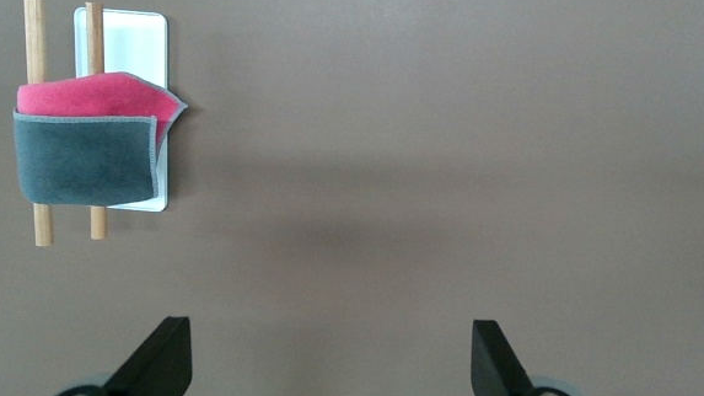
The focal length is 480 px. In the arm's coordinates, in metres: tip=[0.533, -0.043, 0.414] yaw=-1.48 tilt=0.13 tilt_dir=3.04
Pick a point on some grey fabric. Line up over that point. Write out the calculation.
Grey fabric: pixel (96, 161)
Where the gripper would land: (363, 125)
Offset right in the image ≈ -0.262 m
Offset up in the image ≈ -0.013 m
Image right, in the arm's axes = (cos(yaw), sin(yaw)) = (cos(-1.48), sin(-1.48)) = (0.091, -0.996)
Image up, in the arm's axes = (-sin(yaw), cos(yaw)) = (0.996, 0.091)
Move = offset right × image right + offset up × image up = -0.262 × (0.091, -0.996) + (-0.013) × (0.996, 0.091) = (-0.037, 0.260) m
Target = tip + move = (0.533, -0.043) + (-0.037, 0.260) = (0.496, 0.217) m
Length of the move = √((-0.037)² + 0.260²) = 0.263 m
Lined up before moving (within 0.02 m)? 0.263 ≥ 0.02, so no
